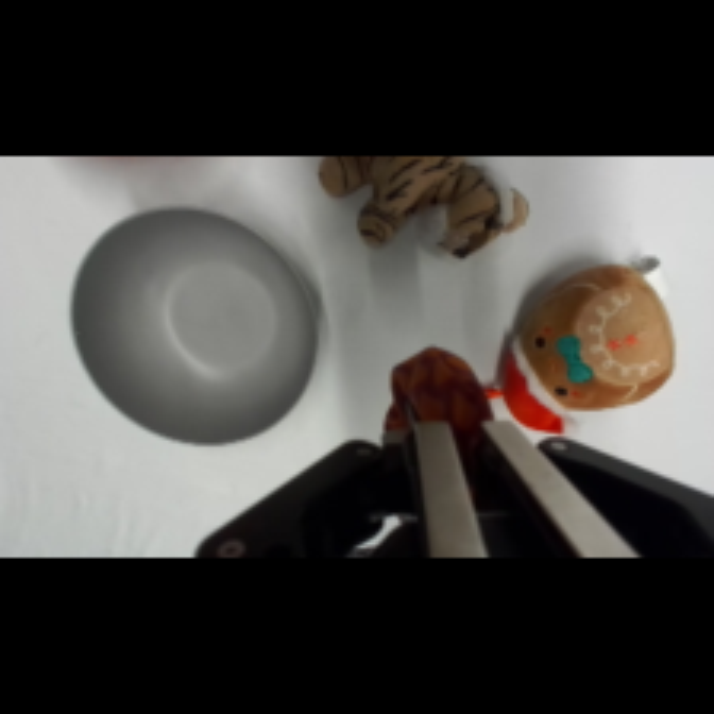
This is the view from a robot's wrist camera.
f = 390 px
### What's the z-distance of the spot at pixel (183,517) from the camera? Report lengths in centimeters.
39.9 centimeters

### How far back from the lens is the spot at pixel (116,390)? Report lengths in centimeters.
29.9 centimeters

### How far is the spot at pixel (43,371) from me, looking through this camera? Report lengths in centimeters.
35.0 centimeters

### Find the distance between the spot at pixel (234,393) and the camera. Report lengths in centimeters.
34.6 centimeters

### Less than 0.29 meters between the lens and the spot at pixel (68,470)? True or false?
false

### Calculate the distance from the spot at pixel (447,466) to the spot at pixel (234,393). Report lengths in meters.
0.284 meters

